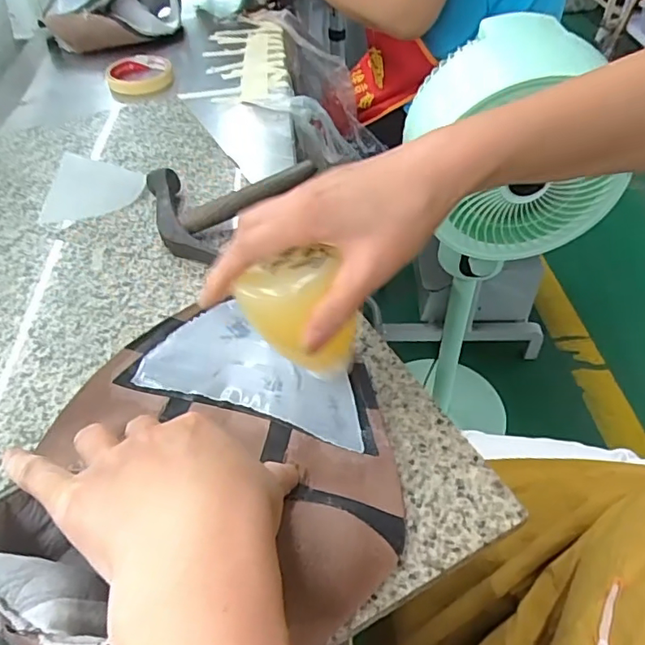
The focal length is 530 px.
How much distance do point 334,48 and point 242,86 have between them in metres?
1.417

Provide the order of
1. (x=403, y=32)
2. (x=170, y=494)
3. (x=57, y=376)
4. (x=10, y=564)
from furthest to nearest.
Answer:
(x=403, y=32)
(x=57, y=376)
(x=10, y=564)
(x=170, y=494)

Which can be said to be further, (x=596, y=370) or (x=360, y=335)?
(x=596, y=370)

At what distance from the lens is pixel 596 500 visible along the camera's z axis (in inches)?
16.76

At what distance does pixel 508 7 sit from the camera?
0.832 m

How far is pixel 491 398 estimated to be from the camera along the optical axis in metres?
1.255

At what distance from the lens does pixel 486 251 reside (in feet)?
2.222

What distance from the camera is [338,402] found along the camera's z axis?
0.325 meters

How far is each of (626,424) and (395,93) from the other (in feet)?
2.973

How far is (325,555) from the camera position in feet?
0.756

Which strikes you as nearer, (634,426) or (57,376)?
(57,376)

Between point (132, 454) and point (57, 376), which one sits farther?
point (57, 376)

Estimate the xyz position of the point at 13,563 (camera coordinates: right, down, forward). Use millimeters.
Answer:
(-113, 88, 195)

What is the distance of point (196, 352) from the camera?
0.348m

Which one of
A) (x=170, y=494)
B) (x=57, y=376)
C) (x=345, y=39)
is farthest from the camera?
(x=345, y=39)

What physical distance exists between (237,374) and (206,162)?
28.0cm

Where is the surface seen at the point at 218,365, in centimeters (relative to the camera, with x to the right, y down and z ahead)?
(-6.8, 2.8, 34.7)

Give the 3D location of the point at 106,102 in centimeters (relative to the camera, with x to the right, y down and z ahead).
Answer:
(-28.6, -29.1, 70.5)

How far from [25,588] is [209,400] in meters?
0.158

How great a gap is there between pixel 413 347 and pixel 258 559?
1.165 m

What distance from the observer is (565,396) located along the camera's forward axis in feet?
4.200

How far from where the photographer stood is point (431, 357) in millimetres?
1305

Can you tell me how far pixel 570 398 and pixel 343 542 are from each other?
1.186 meters
